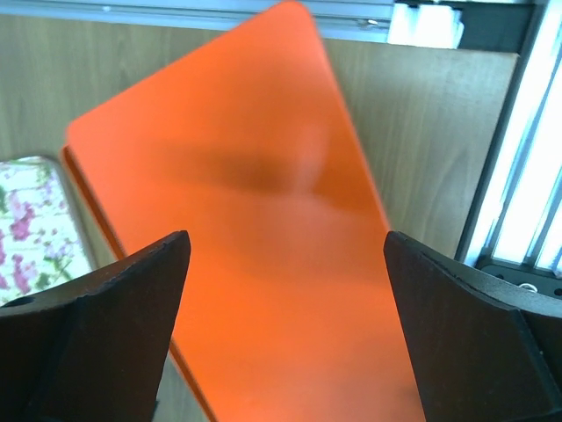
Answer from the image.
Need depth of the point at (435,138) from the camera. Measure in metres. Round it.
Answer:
It's roughly 0.25 m from the lens.
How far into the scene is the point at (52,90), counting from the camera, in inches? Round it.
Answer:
The point at (52,90) sits about 15 in away.
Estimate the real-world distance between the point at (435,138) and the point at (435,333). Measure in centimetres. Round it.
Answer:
Around 20 cm, point to point.
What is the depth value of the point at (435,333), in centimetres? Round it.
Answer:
About 9 cm from the camera.
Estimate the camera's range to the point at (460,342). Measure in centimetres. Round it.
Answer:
It's about 7 cm away.
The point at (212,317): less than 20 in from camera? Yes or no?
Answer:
Yes.
